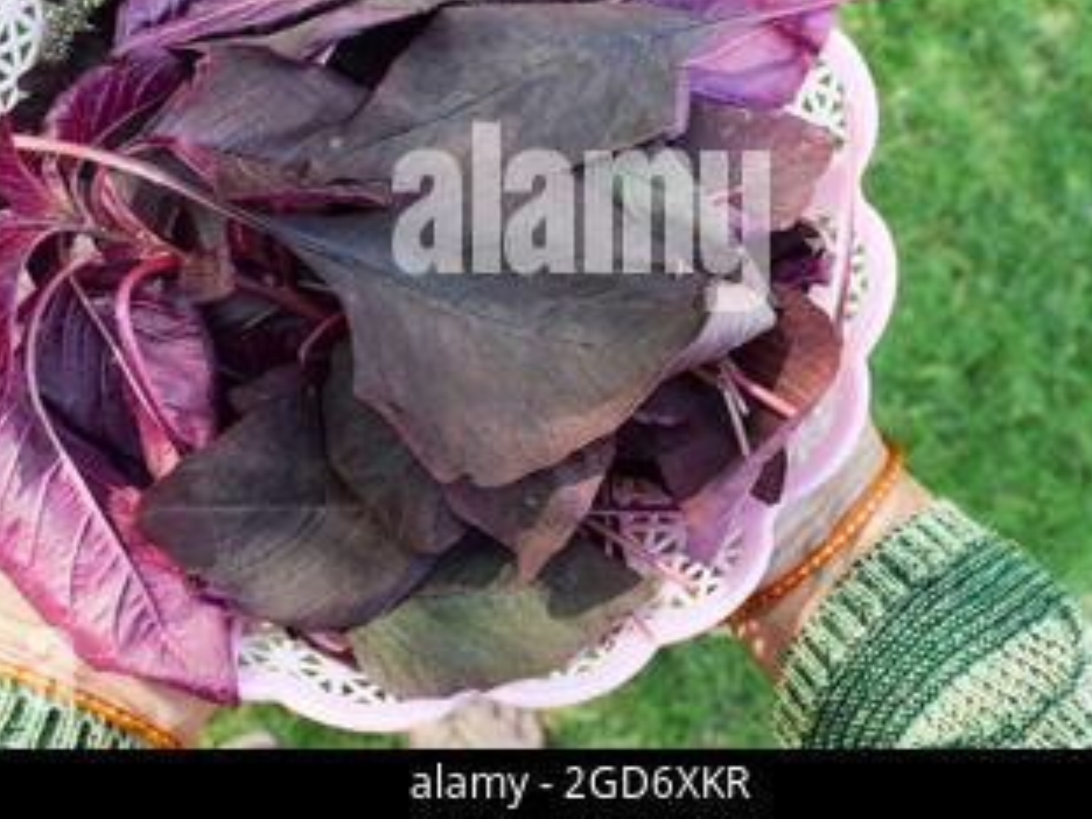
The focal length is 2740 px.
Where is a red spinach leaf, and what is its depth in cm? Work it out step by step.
Pixel: (495, 621)
Edges: (358, 659), (645, 582)
Size in the image = √((645 - 358)² + (659 - 582)²) = 297 px
Actual size ≈ 7.5 cm
Depth = focal length × actual size / size in the image = 2740 × 7.5 / 297 = 69.2 cm
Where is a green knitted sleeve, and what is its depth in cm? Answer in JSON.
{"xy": [964, 656], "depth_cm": 77.1}
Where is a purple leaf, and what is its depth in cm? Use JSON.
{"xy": [61, 498], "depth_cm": 68.6}
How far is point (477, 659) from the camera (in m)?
0.689
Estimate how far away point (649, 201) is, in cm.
65.3
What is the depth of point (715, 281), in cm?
64.3
